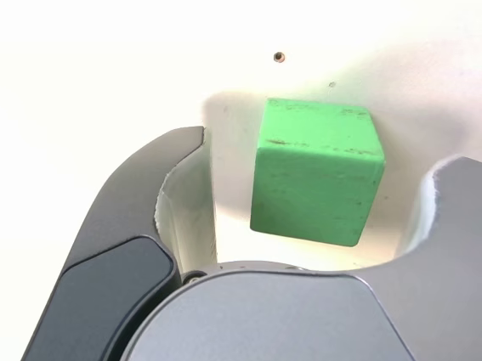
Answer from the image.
Q: How much is the width of the green cube? Tell me briefly.
A: Roughly 0.036 m.
